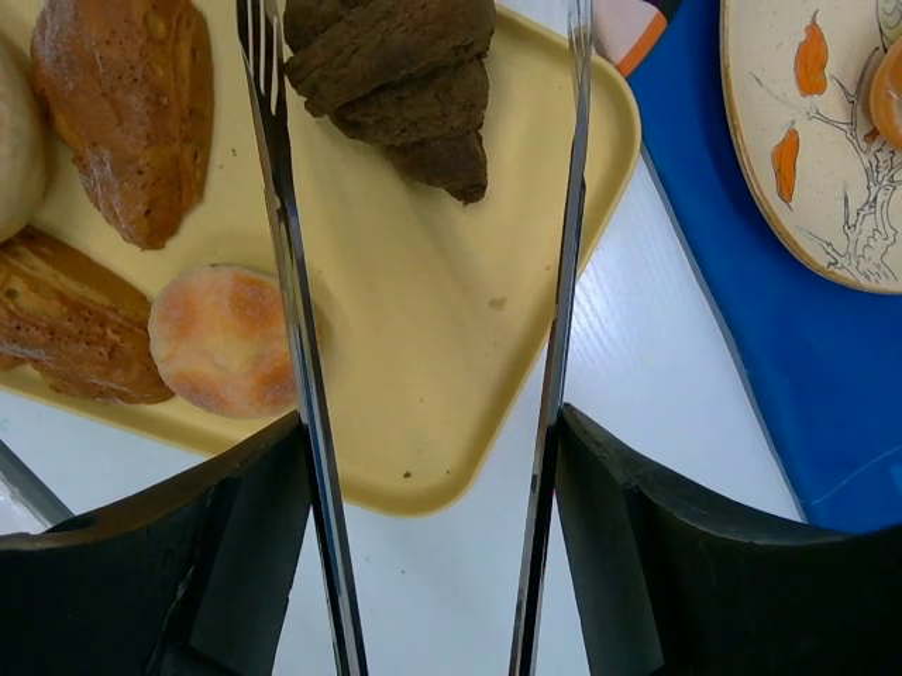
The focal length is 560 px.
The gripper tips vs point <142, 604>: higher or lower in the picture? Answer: Higher.
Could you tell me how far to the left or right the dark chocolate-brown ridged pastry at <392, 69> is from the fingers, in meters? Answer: 0.013 meters to the left.
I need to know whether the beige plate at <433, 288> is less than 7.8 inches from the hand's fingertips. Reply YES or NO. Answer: YES.
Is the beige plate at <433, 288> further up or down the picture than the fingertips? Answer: Up.
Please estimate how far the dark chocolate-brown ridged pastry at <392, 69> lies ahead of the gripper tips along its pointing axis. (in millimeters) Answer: 91 millimeters.
